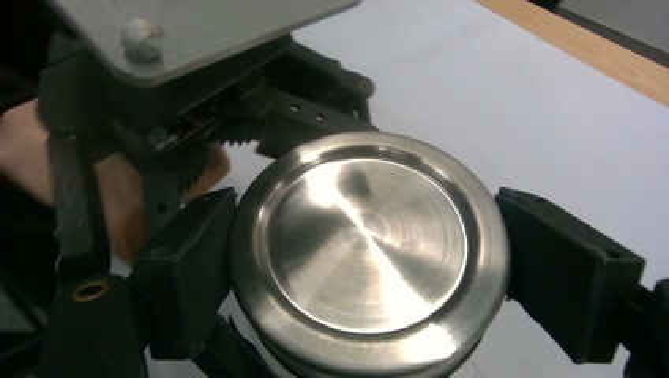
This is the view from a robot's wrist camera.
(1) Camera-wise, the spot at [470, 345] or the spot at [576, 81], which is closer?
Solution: The spot at [470, 345].
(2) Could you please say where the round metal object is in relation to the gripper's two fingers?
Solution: The round metal object is between the gripper's two fingers.
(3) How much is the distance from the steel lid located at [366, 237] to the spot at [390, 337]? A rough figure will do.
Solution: Approximately 23 mm.
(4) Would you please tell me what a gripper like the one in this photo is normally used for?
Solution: Grasping and holding objects
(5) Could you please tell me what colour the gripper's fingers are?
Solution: Black
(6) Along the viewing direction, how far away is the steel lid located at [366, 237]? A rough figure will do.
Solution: Approximately 82 mm.
